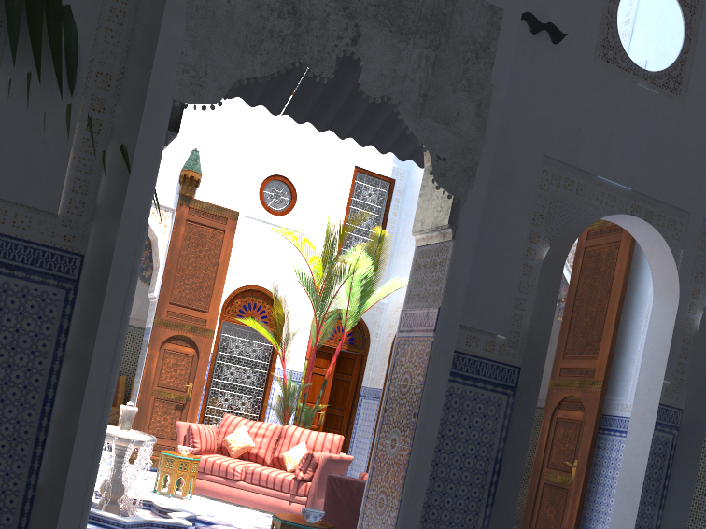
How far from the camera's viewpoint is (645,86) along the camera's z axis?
385 centimetres

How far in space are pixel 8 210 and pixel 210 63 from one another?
0.79 m

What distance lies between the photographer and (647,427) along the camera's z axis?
3598 mm

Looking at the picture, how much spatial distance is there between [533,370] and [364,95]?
1314 mm

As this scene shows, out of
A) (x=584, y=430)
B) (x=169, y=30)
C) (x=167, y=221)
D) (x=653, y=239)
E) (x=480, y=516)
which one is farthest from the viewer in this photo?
(x=167, y=221)

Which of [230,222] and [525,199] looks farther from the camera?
[230,222]

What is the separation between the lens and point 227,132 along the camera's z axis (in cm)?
786

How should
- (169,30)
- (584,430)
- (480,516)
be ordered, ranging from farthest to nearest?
(584,430), (480,516), (169,30)

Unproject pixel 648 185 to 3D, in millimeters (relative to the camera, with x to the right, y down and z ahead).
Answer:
(1319, -341, 3824)

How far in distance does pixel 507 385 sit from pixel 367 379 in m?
4.92

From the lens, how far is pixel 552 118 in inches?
142

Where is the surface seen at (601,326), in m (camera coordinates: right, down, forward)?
(1.62, 0.41, 5.39)

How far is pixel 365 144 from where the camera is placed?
158 inches

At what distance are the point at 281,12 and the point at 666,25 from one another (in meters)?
3.95

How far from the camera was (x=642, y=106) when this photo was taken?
3834 millimetres

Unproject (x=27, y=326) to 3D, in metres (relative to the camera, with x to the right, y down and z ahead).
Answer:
(-1.05, 0.20, 2.62)

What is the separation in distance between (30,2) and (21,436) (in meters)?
1.36

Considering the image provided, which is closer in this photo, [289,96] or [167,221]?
[289,96]

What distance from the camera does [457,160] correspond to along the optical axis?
9.99ft

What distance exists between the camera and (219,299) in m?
7.61

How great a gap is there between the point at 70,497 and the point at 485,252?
1894 millimetres

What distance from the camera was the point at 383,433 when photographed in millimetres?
3097

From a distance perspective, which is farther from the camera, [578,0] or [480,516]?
[578,0]
